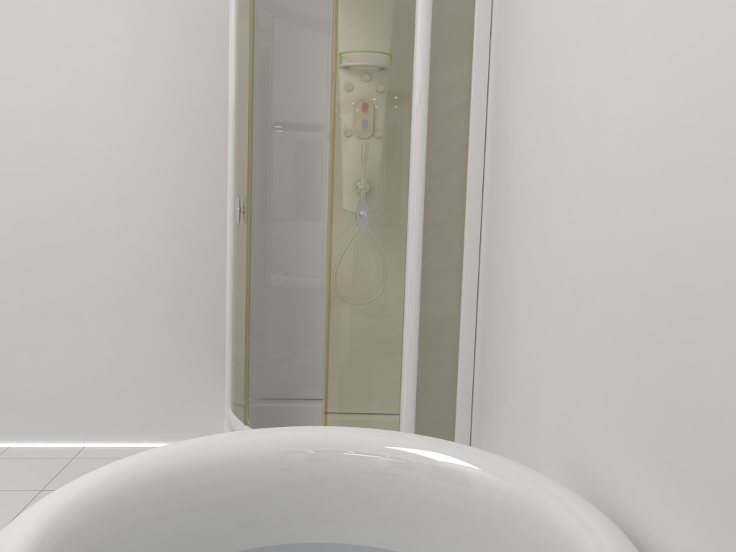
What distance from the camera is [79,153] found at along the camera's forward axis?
9.34 ft

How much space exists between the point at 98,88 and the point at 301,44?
0.92m

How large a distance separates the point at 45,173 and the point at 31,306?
605mm

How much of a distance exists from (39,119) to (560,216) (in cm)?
240

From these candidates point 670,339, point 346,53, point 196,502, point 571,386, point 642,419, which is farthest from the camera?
point 346,53

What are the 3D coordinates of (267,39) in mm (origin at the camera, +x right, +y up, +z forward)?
(-450, 1056, 2841)

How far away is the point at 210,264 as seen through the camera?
2.94 metres

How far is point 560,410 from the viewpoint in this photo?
1.43m

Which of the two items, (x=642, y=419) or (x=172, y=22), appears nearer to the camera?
(x=642, y=419)

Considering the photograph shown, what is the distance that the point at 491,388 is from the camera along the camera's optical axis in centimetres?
197

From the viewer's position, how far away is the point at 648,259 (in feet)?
3.50

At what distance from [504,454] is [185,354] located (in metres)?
1.70

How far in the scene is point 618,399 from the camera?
116cm

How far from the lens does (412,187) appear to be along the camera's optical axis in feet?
6.76

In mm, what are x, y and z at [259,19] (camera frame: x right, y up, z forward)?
(-480, 1138, 2830)

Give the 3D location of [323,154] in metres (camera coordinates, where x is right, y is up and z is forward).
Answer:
(-0.21, 0.56, 2.91)

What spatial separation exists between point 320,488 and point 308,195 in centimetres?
180

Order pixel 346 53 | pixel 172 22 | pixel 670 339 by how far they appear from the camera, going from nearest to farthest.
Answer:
1. pixel 670 339
2. pixel 346 53
3. pixel 172 22

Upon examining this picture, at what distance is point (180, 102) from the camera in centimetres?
286

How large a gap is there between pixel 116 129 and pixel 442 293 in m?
1.71

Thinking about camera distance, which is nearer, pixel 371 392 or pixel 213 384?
pixel 371 392

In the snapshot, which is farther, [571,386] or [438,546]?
[571,386]

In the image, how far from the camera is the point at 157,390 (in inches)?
117
